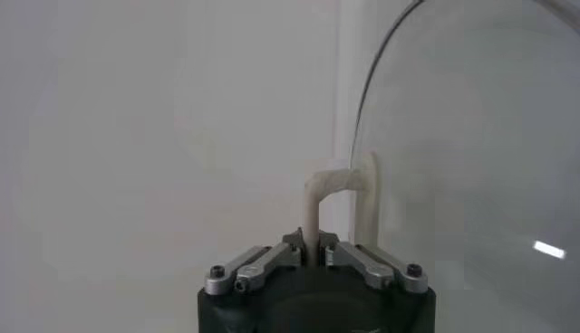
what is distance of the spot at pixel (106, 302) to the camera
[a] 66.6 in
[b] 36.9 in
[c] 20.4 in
c
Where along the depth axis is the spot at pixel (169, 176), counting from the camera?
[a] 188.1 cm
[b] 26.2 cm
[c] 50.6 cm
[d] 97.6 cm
c
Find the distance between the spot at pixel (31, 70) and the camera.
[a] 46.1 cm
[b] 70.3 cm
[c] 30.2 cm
a
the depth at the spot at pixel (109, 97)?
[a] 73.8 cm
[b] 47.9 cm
b
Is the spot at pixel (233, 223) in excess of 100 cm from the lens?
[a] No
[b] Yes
a
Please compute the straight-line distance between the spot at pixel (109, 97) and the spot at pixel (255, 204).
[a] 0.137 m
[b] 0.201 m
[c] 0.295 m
c
